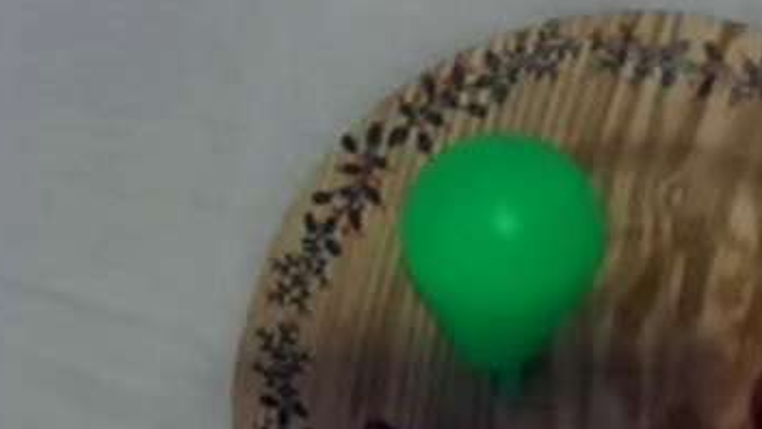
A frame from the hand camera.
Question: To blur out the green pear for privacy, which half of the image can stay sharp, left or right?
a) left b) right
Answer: a

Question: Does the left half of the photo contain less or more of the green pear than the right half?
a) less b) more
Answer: a

